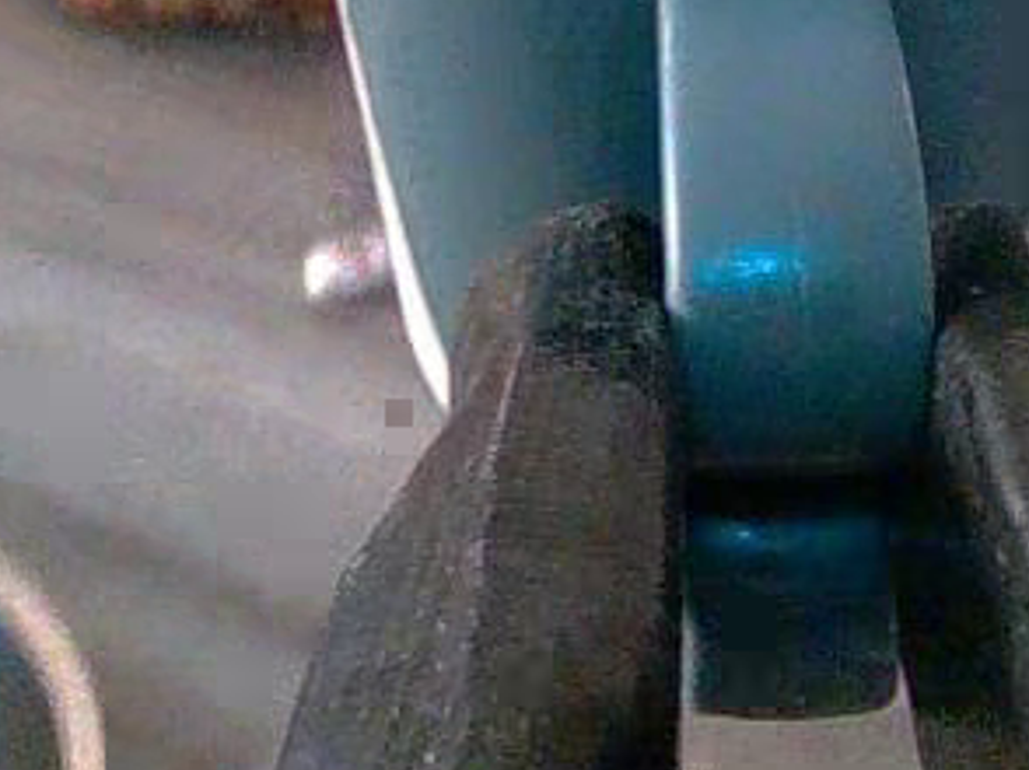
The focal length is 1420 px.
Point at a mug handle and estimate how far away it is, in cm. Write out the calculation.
Pixel: (799, 299)
Opposite edges: (678, 336), (933, 325)
Span in the image = sqrt((933 - 678)**2 + (336 - 325)**2) = 255 px
True span ~ 1.4 cm
Distance = focal length * true span / span in the image = 1420 * 1.4 / 255 = 7.8 cm
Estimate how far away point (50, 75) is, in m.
0.427
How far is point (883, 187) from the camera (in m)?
0.081
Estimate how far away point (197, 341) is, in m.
0.318
